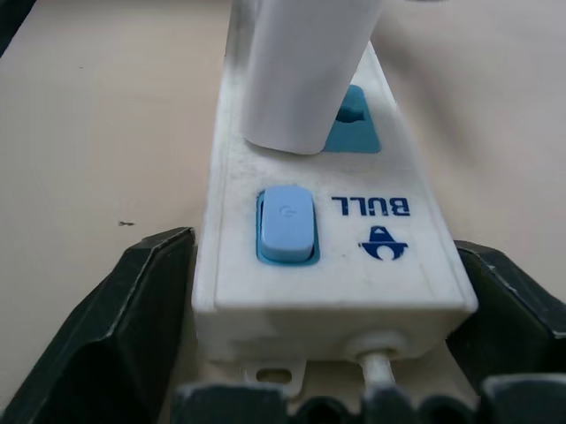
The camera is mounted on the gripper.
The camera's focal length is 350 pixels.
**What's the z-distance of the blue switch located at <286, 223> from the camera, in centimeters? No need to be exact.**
It's about 7 centimeters away.

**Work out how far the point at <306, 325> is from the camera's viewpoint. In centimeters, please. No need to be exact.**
It's 7 centimeters away.

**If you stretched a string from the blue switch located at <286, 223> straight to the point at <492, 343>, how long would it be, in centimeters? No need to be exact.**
Around 5 centimeters.

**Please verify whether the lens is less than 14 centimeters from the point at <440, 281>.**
yes

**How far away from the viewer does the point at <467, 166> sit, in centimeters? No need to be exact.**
Somewhere near 13 centimeters.

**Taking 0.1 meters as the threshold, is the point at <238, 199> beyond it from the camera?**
no

